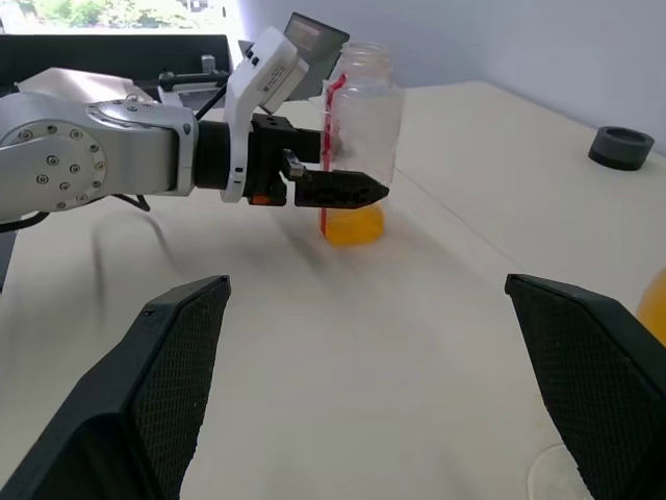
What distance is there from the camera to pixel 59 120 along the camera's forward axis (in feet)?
0.743

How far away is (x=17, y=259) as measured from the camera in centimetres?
32.2

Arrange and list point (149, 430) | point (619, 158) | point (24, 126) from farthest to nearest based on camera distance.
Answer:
1. point (619, 158)
2. point (24, 126)
3. point (149, 430)

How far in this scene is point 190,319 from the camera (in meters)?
0.076

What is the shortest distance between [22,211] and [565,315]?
0.922 ft

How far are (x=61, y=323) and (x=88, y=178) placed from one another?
0.340 ft

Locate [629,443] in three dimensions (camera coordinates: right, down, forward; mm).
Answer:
(47, 30, 62)

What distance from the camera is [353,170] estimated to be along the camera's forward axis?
32.1 cm

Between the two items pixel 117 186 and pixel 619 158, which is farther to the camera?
pixel 619 158

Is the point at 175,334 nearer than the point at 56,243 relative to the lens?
Yes

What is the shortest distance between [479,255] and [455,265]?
0.101 ft

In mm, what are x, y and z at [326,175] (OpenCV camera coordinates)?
(1, -55, 300)

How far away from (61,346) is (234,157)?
0.169 metres

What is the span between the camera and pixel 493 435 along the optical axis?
9.06 inches

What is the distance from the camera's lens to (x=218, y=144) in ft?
0.940

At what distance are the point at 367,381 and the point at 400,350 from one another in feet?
0.118

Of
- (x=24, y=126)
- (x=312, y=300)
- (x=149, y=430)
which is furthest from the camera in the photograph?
(x=312, y=300)

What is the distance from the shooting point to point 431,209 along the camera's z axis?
425 millimetres

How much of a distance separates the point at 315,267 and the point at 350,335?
0.075 m

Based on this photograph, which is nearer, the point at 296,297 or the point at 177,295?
the point at 177,295

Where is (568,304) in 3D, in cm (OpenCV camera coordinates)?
(4.7, 1.1, 7.8)

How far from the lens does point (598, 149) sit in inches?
21.41

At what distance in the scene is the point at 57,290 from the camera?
298mm
